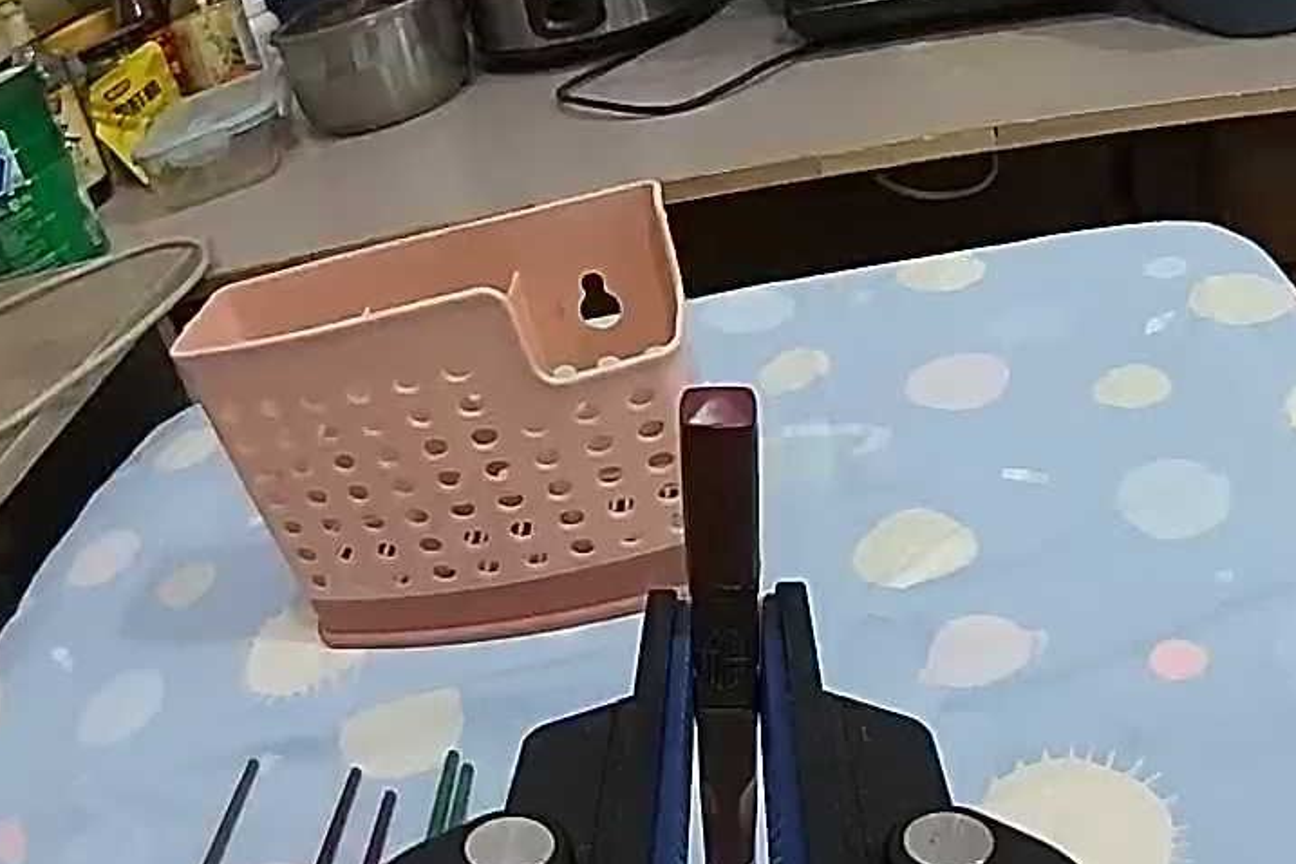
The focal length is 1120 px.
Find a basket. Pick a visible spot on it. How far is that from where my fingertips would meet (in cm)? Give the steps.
Where the fingertips would meet: at (740, 659), depth ≈ 12.9 cm
Basket: at (447, 429), depth ≈ 38.7 cm
Ahead = object depth − fingertip depth = 38.7 − 12.9 = 25.8 cm
Right of the fingertips ≈ -10.1 cm
Down from the fingertips ≈ -0.9 cm
Straight-line distance = √(ahead² + right² + down²) = √(25.8² + (-10.1)² + (-0.9)²) = 27.7 cm
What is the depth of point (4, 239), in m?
0.797
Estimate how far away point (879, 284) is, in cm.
61.0
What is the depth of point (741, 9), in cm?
108.6
